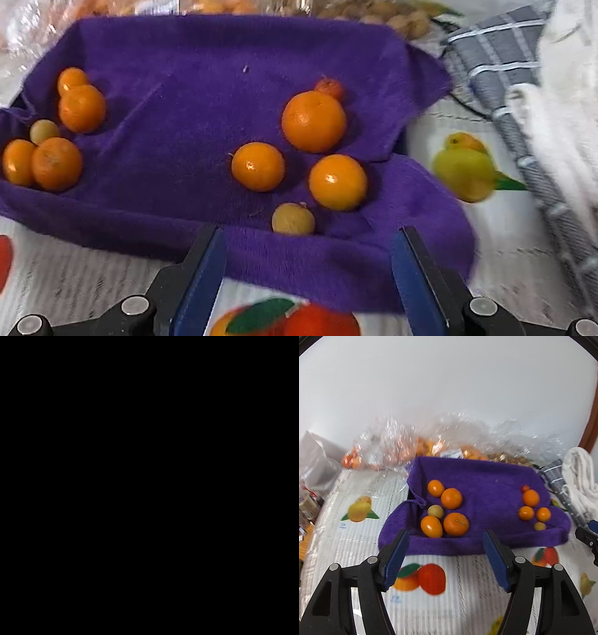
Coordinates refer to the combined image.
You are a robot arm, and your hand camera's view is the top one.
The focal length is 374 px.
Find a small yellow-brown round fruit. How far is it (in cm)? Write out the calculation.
Location: (294, 219)
Endpoints: (272, 219), (314, 219)
Span in pixels = 314 - 272 = 42 px
Physical span ≈ 2.4 cm
Depth = focal length * physical span / span in pixels = 374 * 2.4 / 42 = 21.4 cm
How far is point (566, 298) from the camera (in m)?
0.185
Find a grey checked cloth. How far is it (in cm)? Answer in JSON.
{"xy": [566, 229], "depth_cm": 19.2}
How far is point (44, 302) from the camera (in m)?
0.183
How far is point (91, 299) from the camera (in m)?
0.190
